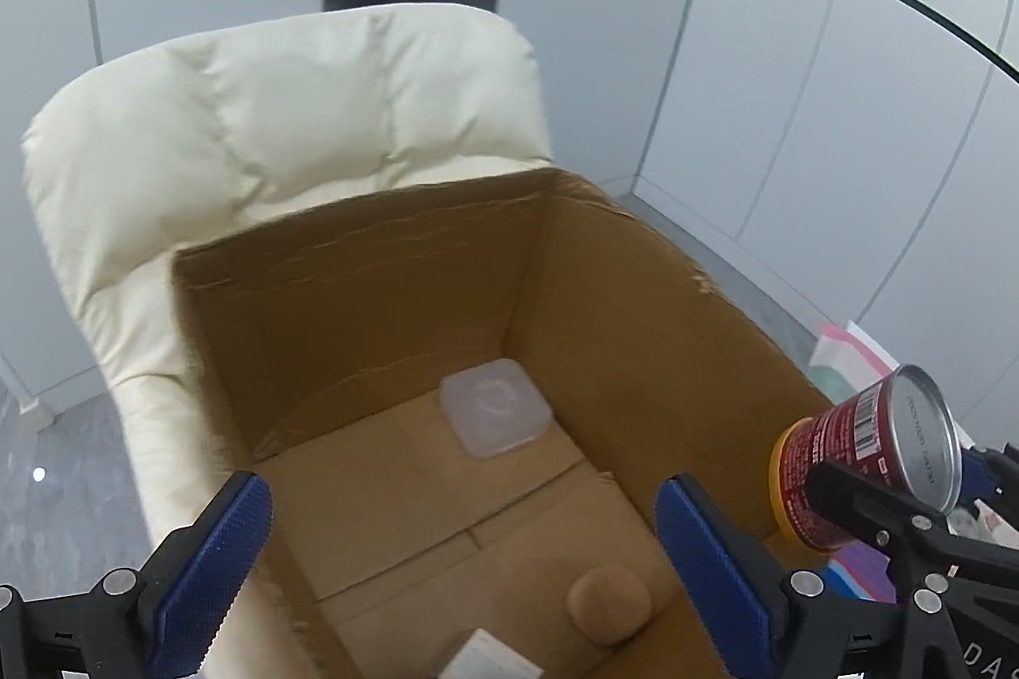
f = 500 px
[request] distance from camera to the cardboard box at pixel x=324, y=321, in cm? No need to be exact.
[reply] Approx. 33 cm.
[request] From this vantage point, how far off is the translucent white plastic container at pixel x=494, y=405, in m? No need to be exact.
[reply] Approx. 0.42 m.
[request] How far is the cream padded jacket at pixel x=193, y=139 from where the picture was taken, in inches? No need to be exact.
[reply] Approx. 13 in.
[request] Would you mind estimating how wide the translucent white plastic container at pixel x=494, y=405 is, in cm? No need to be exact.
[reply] Approx. 8 cm.
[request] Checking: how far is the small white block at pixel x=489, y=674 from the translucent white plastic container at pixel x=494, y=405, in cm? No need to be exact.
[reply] Approx. 22 cm.
